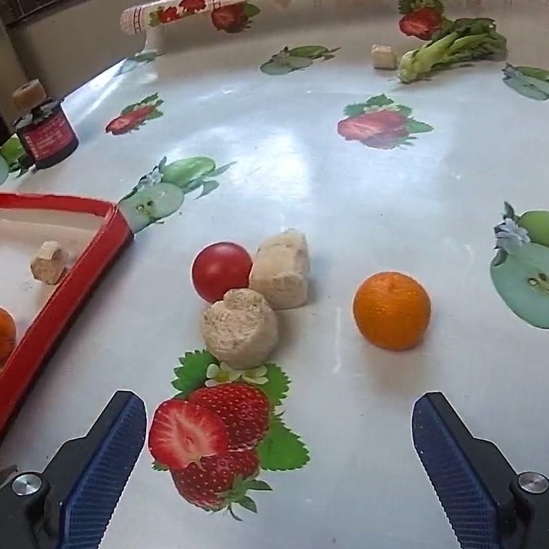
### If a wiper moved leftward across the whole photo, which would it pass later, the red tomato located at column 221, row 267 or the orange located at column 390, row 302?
the red tomato

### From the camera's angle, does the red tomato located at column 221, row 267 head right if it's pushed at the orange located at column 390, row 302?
yes

